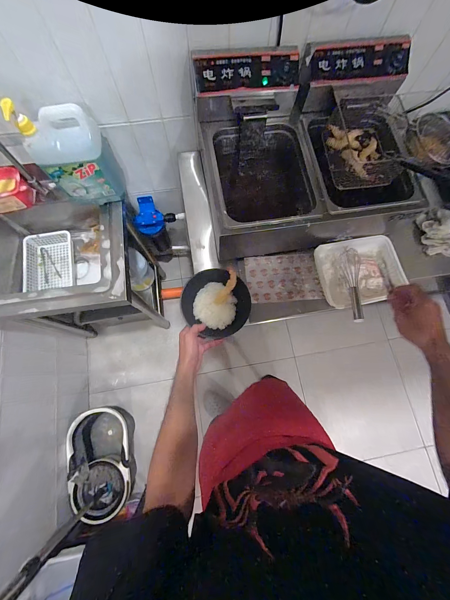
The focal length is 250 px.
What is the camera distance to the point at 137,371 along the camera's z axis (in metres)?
1.677

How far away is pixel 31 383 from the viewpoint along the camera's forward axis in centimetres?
103.9

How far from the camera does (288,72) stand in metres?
0.651

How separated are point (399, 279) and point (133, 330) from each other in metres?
1.488

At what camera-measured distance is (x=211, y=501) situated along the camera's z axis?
1.374ft

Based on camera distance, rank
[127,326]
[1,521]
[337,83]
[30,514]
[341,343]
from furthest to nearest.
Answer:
1. [127,326]
2. [341,343]
3. [30,514]
4. [1,521]
5. [337,83]

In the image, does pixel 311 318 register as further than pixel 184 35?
Yes

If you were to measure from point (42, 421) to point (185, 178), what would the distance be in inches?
46.52

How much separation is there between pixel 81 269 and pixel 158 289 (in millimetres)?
474

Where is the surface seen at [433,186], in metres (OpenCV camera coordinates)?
(0.730, -0.397, 0.877)

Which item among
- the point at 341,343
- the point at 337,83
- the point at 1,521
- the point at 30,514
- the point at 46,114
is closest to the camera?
the point at 46,114

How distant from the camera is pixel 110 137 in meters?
0.831

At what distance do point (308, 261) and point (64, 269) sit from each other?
3.091 feet

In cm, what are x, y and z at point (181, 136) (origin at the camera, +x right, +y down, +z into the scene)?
(-15.0, -56.4, 86.1)

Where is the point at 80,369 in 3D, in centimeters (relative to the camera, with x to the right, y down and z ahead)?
(-88.0, 42.1, 152.2)

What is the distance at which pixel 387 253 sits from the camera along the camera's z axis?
79.2 centimetres

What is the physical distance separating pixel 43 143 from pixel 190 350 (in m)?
0.642

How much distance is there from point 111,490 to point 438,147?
1.889 m

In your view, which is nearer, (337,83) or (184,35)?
(184,35)

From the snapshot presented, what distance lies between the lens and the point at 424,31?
2.344ft

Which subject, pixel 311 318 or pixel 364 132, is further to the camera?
pixel 311 318

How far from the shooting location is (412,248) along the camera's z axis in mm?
887

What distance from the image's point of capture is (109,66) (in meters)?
0.651
